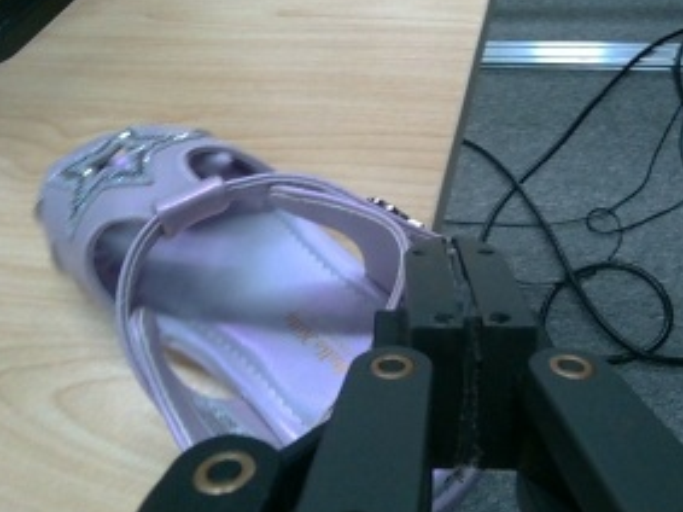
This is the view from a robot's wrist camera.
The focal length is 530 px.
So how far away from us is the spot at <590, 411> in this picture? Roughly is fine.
2 inches
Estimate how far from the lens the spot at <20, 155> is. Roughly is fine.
11 inches
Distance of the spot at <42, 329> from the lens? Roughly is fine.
8 inches
